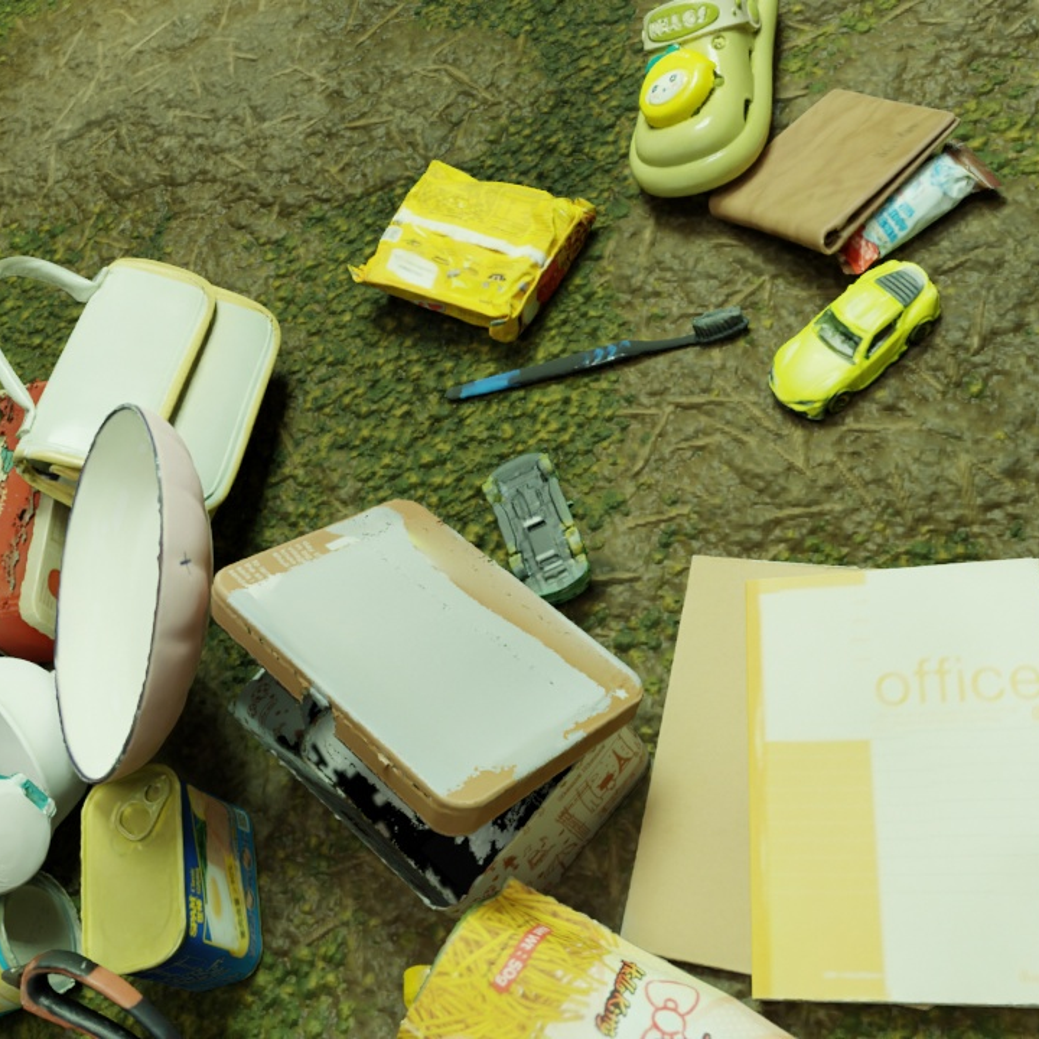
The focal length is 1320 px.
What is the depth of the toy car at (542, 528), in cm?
73.3
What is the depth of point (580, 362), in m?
0.78
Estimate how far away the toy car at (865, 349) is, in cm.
72.4
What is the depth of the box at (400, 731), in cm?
63.8
